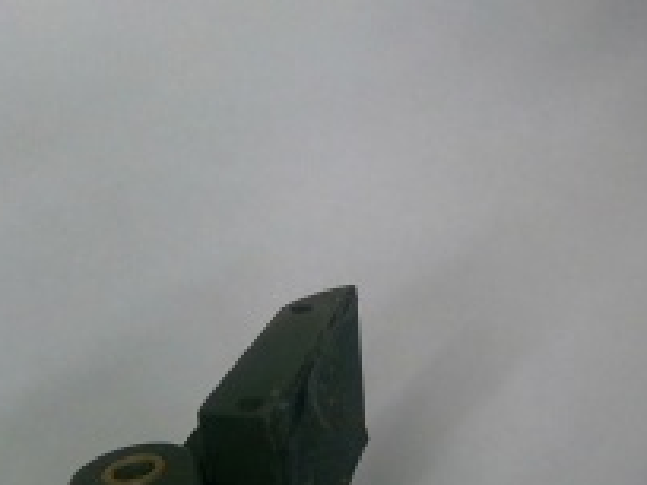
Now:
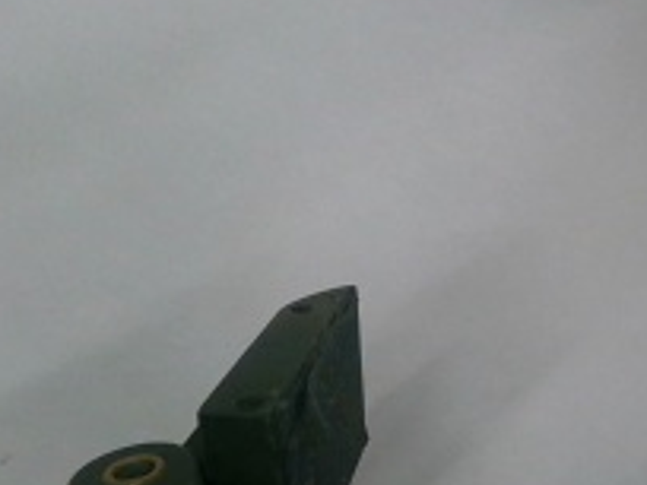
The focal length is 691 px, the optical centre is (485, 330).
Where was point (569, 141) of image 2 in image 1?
[403, 277]
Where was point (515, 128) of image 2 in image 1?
[338, 272]
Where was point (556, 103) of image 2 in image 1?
[387, 233]
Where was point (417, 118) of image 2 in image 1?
[219, 280]
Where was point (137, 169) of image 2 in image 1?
out of view
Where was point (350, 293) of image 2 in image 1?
on the gripper
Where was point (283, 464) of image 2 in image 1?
on the gripper
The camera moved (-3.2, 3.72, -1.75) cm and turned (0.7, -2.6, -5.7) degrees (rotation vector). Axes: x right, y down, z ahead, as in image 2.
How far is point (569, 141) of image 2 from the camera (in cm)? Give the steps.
Same point in image 1: (403, 277)
Lens distortion: small
Without the rotation = (403, 277) rotated by (-0.7, 2.6, 5.7) degrees = (440, 279)
Disparity in y = 279 - 141 = 138 px
Pixels from centre = 279 - 330 = -51 px
Depth = (focal length * move down - pixels from centre * move ahead) / disparity = (691 * 3.72 - (-51) * (-1.75)) / 138 = (2570.52 - 89.25) / 138 = 2481.27 / 138 = 18.0 cm
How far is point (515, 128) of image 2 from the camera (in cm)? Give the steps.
Same point in image 1: (338, 272)
Lens distortion: small
Without the rotation = (338, 272) rotated by (-0.7, 2.6, 5.7) degrees = (377, 268)
Disparity in y = 268 - 128 = 140 px
Pixels from centre = 268 - 330 = -62 px
Depth = (focal length * move down - pixels from centre * move ahead) / disparity = (691 * 3.72 - (-62) * (-1.75)) / 140 = (2570.52 - 108.5) / 140 = 2462.02 / 140 = 17.6 cm
